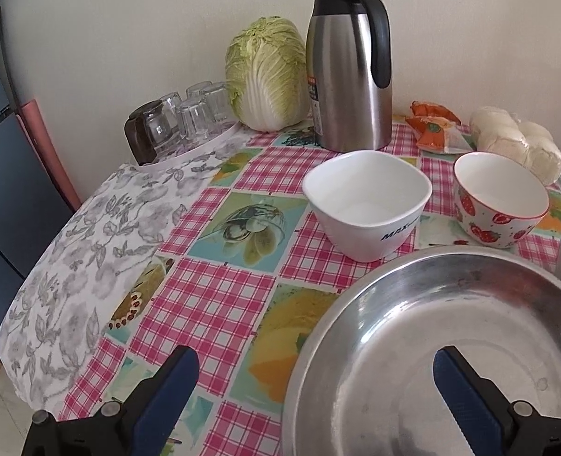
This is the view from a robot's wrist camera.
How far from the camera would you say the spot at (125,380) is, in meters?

About 0.219 m from the camera.

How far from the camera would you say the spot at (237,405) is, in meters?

About 0.188 m from the camera.

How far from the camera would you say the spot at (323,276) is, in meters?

About 0.263 m from the camera.

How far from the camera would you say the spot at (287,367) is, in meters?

About 0.205 m from the camera.

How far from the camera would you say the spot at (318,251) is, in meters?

About 0.288 m from the camera.

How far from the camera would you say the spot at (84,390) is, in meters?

About 0.211 m from the camera.

